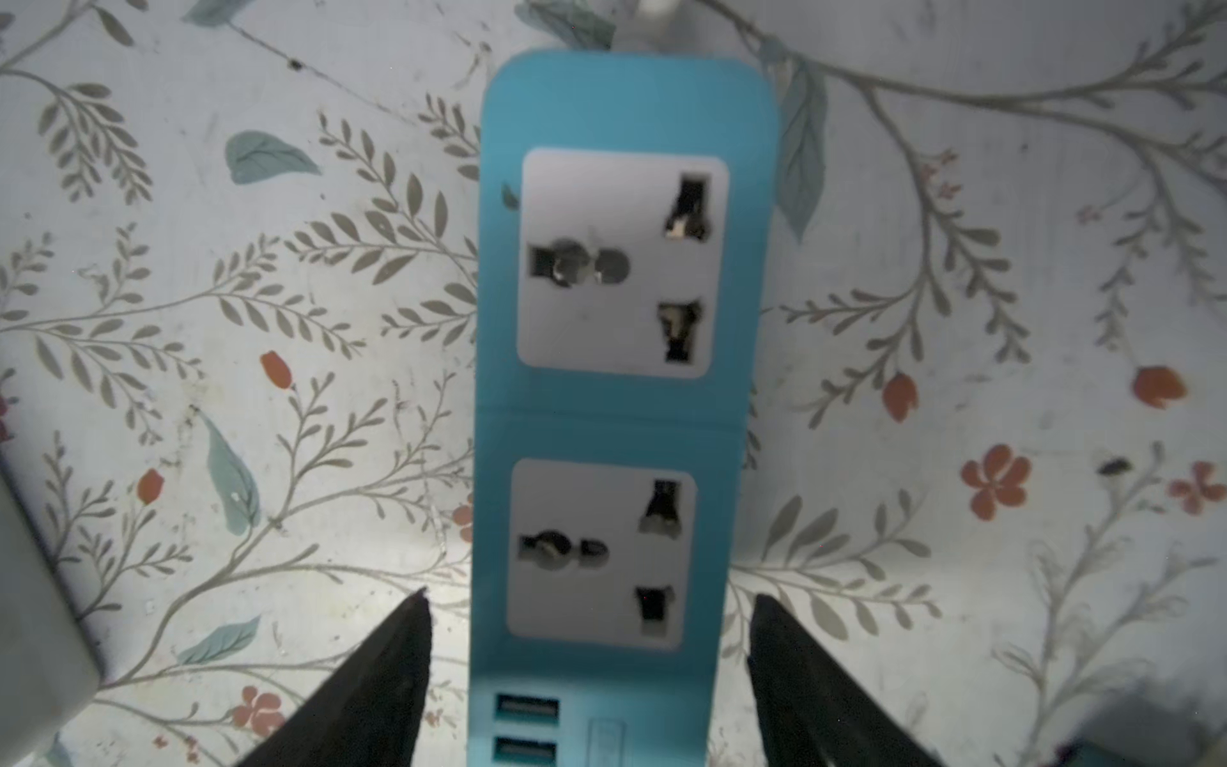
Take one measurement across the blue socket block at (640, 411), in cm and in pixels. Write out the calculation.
Actual span ≈ 4.9 cm
Endpoints: (474, 407), (748, 415)
Apparent span = √((748 - 474)² + (415 - 407)²) = 274 px
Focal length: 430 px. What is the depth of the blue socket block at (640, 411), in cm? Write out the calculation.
Distance from the camera = focal length × actual span / apparent span = 430 × 4.9 / 274 = 7.7 cm
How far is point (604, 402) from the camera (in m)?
0.077
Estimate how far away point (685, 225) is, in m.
0.072
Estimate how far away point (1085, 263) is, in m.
0.096
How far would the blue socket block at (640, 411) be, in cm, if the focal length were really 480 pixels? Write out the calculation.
Distance from the camera = focal length × actual span / apparent span = 480 × 4.9 / 274 = 8.6 cm
